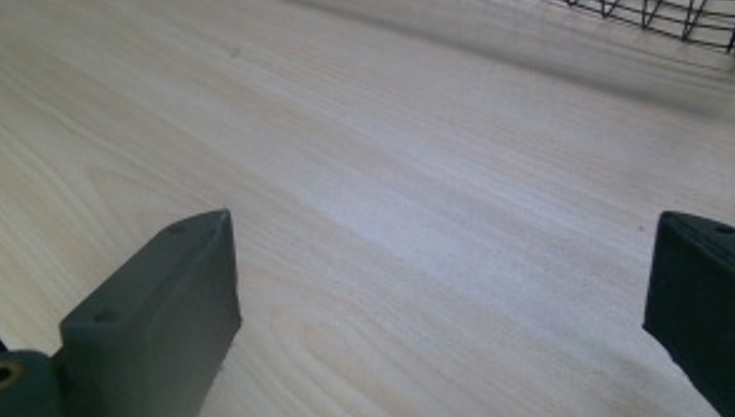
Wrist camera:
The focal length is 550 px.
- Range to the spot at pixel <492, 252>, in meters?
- About 0.162 m
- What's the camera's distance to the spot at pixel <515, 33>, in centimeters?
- About 19.3 cm
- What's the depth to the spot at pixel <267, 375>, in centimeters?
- About 17.3 cm
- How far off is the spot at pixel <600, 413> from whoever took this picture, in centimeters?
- About 13.4 cm
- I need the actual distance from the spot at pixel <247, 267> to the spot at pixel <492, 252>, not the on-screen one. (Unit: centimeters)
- About 8.6 cm
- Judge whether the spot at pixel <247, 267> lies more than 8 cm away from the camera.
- Yes
